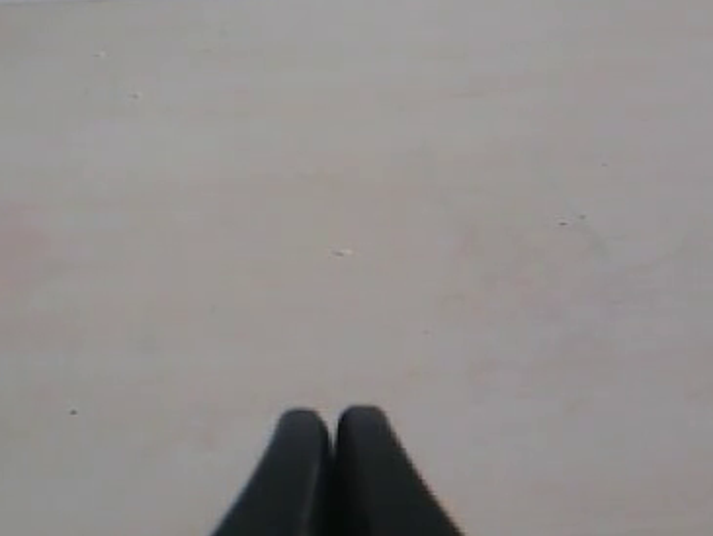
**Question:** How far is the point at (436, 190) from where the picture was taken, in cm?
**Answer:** Roughly 46.6 centimeters

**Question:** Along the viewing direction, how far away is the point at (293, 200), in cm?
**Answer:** Roughly 46.1 centimeters

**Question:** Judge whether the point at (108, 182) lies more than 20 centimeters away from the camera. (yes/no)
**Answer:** Yes

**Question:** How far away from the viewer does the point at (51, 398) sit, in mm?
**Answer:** Roughly 357 millimeters

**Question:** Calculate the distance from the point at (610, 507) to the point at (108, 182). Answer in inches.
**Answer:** Roughly 11.2 inches

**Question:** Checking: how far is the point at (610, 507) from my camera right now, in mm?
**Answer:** Roughly 319 millimeters

